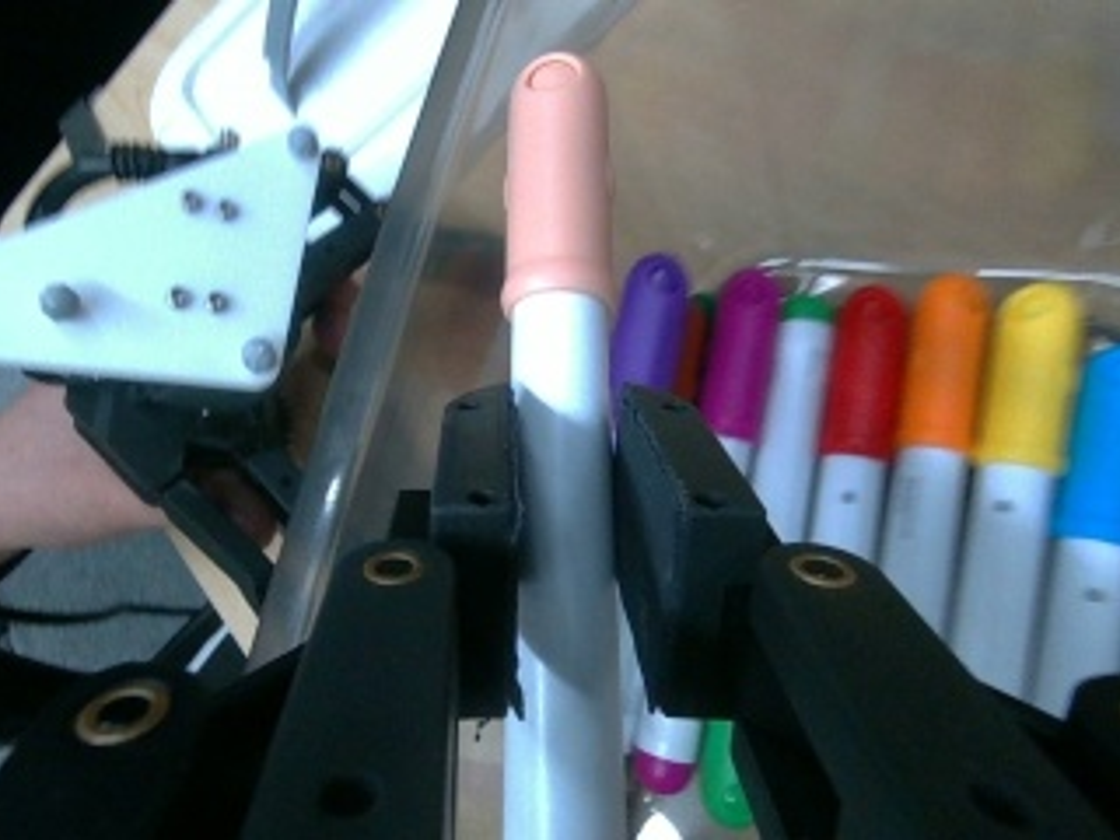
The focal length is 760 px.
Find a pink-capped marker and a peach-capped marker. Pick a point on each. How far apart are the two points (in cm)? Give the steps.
Pink-capped marker: at (743, 323), depth ≈ 19.7 cm
Peach-capped marker: at (565, 743), depth ≈ 8.6 cm
Gap across the image ≈ 8.4 cm
Depth gap = 19.7 - 8.6 = 11.1 cm
Distance = √(gap across the image² + depth gap²) = √(8.4² + 11.1²) = 13.9 cm
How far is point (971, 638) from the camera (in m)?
0.17
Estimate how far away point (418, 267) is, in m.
0.12
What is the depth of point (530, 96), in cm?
12.5
